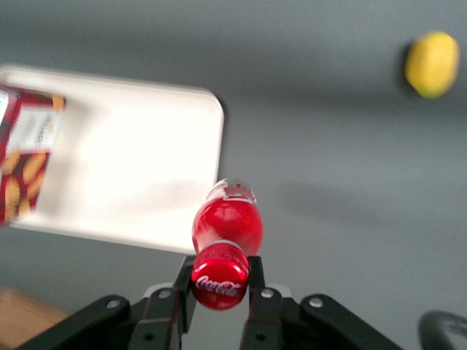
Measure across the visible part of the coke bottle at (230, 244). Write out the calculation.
Real size ≈ 4.3 cm
Edges: (193, 243), (260, 245)
Size in the image = √((260 − 193)² + (245 − 243)²) = 67 px
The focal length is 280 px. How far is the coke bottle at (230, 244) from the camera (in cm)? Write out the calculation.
Distance = focal length × real size ÷ size in the image = 280 × 4.3 ÷ 67 = 18.0 cm
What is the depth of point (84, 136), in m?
0.462
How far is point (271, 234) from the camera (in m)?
0.475
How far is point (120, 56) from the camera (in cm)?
44.0
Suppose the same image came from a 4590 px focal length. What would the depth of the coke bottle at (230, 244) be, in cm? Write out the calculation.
Distance = focal length × real size ÷ size in the image = 4590 × 4.3 ÷ 67 = 294.6 cm
